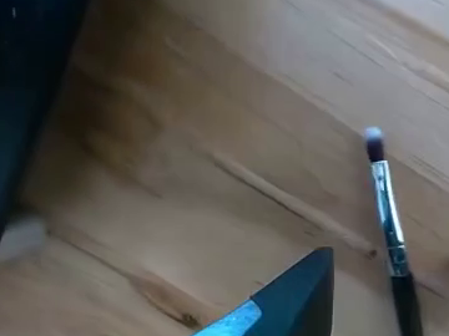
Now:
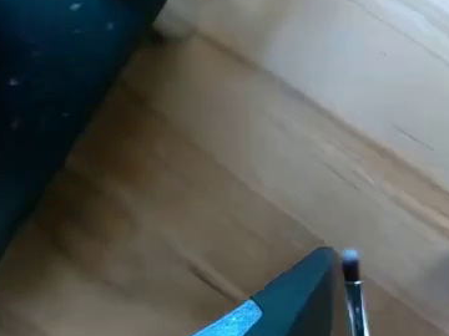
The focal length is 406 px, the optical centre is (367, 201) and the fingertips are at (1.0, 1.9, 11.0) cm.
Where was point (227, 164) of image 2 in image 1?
[239, 50]
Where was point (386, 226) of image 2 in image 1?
[411, 104]
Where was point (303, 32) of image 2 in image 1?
out of view
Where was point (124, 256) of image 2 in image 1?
[152, 158]
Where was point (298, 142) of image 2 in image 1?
[310, 18]
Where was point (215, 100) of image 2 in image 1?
out of view
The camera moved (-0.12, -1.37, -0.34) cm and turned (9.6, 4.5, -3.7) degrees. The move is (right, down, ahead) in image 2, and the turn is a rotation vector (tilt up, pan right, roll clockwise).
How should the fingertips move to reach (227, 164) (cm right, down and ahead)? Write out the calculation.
Match in image 1: (239, 50)
Lens distortion: small
Corrected for the turn = (239, 50) rotated by (-9.6, -4.5, 3.7) degrees = (218, 112)
Shift in y = 112 - 164 = -52 px
Pixels from centre = 112 - 201 = -89 px
Depth = (focal length * move down - pixels from centre * move ahead) / shift = (406 * (-1.37) - (-89) * (-0.34)) / (-52) = (-556.22 - 30.26) / (-52) = -586.48 / (-52) = 11.3 cm
Right of the camera = (x - centre x) * depth / focal length = (227 - 367) * 11.3 / 406 = -3.9 cm
Down from the camera = (y - centre y) * depth / focal length = (164 - 201) * 11.3 / 406 = -1.0 cm
Offset = (right, down, depth) - fingertips = (-3.9, -1.0, 11.3) - (1.0, 1.9, 11.0) = (-4.9, -2.9, 0.3) cm
Between the fingers? no
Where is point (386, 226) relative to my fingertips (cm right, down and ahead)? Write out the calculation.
Match in image 1: (411, 104)
Lens distortion: small
Corrected for the turn = (411, 104) rotated by (-9.6, -4.5, 3.7) degrees = (382, 176)
Shift in y = 176 - 226 = -50 px
Pixels from centre = 176 - 201 = -25 px
Depth = (focal length * move down - pixels from centre * move ahead) / shift = (406 * (-1.37) - (-25) * (-0.34)) / (-50) = (-556.22 - 8.5) / (-50) = -564.72 / (-50) = 11.3 cm
Right of the camera = (x - centre x) * depth / focal length = (386 - 367) * 11.3 / 406 = 0.5 cm
Down from the camera = (y - centre y) * depth / focal length = (226 - 201) * 11.3 / 406 = 0.7 cm
Offset = (right, down, depth) - fingertips = (0.5, 0.7, 11.3) - (1.0, 1.9, 11.0) = (-0.5, -1.2, 0.3) cm
Between the fingers? maybe
